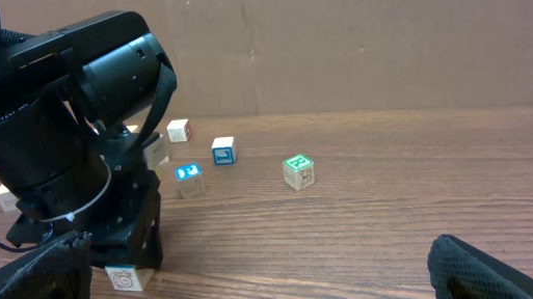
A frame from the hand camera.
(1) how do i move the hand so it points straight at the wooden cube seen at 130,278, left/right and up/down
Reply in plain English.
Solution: Needs 12.6 centimetres left and 17.8 centimetres down to point at the wooden cube seen at 130,278.
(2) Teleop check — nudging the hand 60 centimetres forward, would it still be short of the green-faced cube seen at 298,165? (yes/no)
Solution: no
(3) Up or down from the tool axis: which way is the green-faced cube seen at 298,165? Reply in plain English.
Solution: To aim directly at the green-faced cube seen at 298,165, the end effector must shift, in its own frame, down.
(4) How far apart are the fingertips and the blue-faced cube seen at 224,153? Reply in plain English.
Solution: The gap is 40.0 centimetres.
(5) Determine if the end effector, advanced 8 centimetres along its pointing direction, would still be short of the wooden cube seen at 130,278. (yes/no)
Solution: yes
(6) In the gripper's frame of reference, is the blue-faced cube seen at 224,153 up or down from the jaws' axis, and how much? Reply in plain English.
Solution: The TCP, moving up or down in the end effector's frame to center on the blue-faced cube seen at 224,153, needs to go 16.6 centimetres down.
